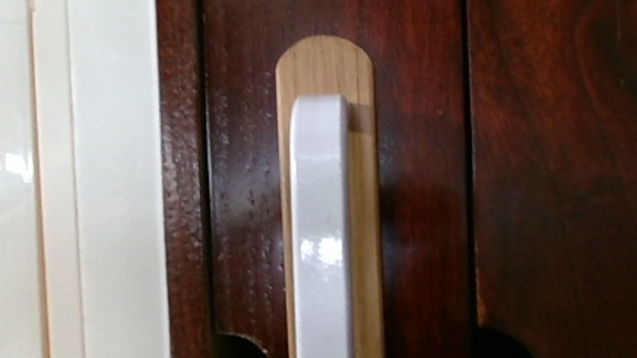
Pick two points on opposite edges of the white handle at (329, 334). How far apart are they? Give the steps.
Actual span ≈ 1.5 cm
Edges: (295, 335), (352, 334)
Apparent span = sqrt((352 - 295)^2 + (335 - 334)^2) = 57 px
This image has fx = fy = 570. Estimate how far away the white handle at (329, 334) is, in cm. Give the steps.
Distance = focal length * actual span / apparent span = 570 * 1.5 / 57 = 15.0 cm
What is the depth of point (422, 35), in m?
0.170
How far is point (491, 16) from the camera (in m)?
0.169
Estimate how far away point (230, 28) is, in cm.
17.4
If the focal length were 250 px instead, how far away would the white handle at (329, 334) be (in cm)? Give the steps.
Distance = focal length * actual span / apparent span = 250 * 1.5 / 57 = 6.6 cm
